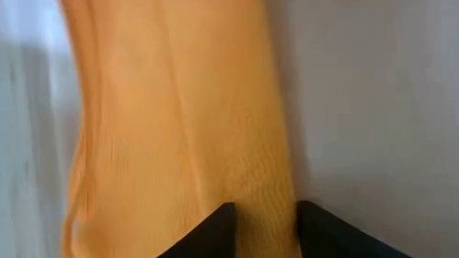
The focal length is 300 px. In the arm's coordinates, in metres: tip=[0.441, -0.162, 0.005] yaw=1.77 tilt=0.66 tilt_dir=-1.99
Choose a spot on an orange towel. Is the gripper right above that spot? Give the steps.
Orange towel: pixel (200, 90)
Where the gripper would land: (264, 215)
Error right in the image ~ -0.029 m
Error up in the image ~ 0.050 m
Image right, in the arm's axes = (cos(yaw), sin(yaw)) = (cos(1.77), sin(1.77)) = (-0.198, 0.980)
Image up, in the arm's axes = (-sin(yaw), cos(yaw)) = (-0.980, -0.198)
Move = error right * image right + error up * image up = -0.029 * (-0.198, 0.980) + 0.050 * (-0.980, -0.198) = (-0.043, -0.038) m
New position = tip + move = (0.441, -0.162) + (-0.043, -0.038) = (0.398, -0.200) m
Length of the move = sqrt((-0.043)**2 + (-0.038)**2) = 0.057 m
Lined up (within 0.02 m)? 0.057 >= 0.02, so no
